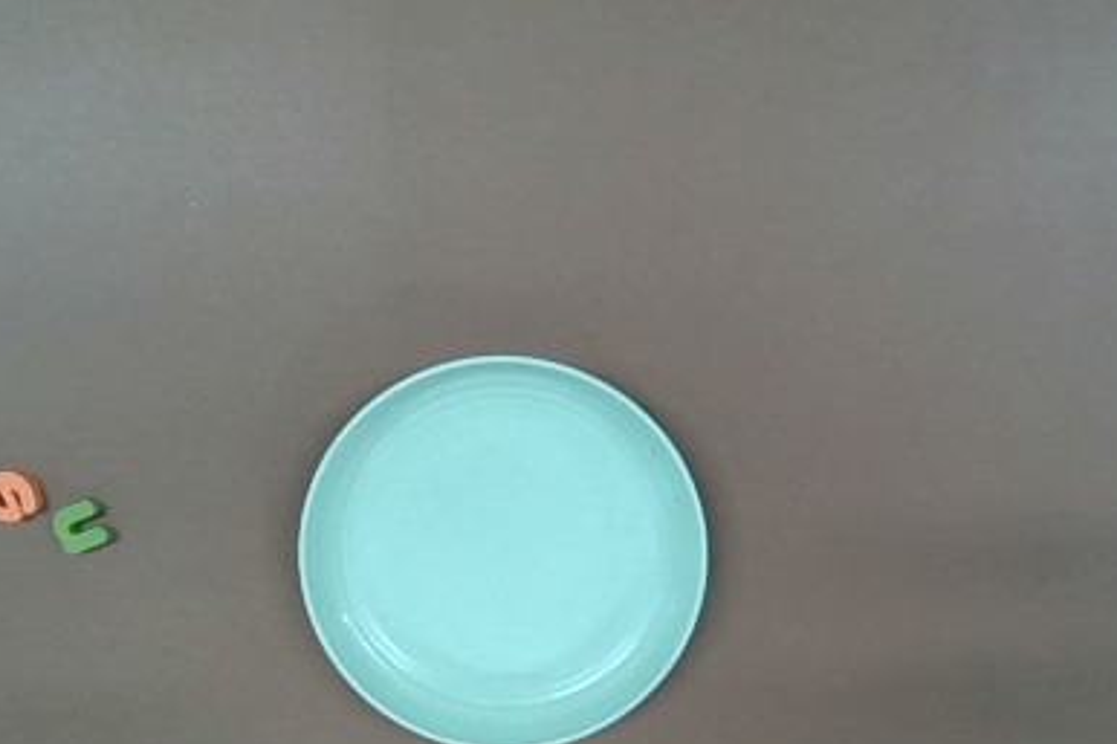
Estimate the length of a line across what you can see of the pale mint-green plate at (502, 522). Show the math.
True span ≈ 19.9 cm
Opposite edges: (299, 554), (707, 554)
Span in pixels = 707 - 299 = 408 px
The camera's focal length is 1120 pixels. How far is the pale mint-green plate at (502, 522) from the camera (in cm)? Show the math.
Depth = focal length · true span / span in pixels = 1120 · 19.9 / 408 = 54.6 cm
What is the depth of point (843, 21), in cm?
52.2
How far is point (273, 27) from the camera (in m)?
0.519
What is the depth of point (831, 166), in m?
0.535
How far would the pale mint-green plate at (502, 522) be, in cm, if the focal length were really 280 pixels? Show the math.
Depth = focal length · true span / span in pixels = 280 · 19.9 / 408 = 13.7 cm
